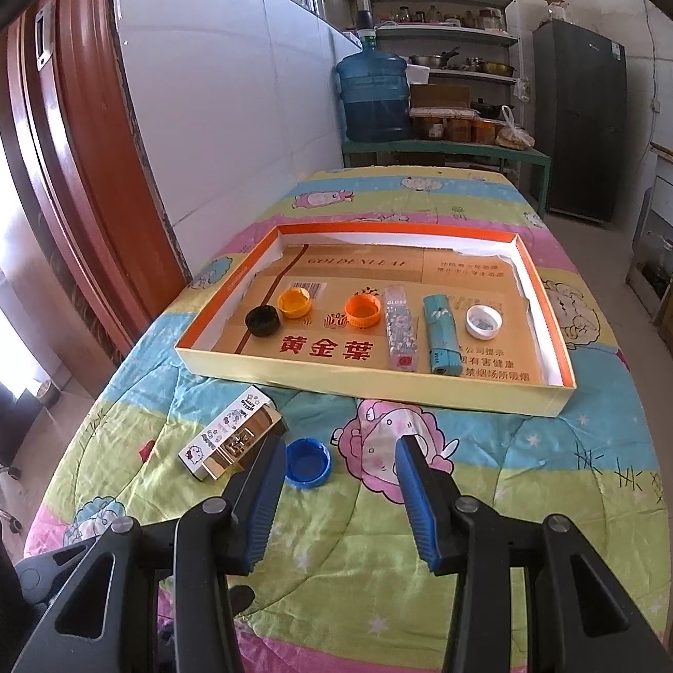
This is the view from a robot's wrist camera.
the shallow cardboard tray or the orange cap @ x=362, y=311 farther away: The orange cap.
distance the blue cap @ x=307, y=462 to the yellow cap @ x=294, y=301: 15.8 cm.
the teal lighter vs the black cap @ x=262, y=320 nearer: The teal lighter.
farthest of the white cap @ x=483, y=321 and the blue cap @ x=307, y=462: The white cap.
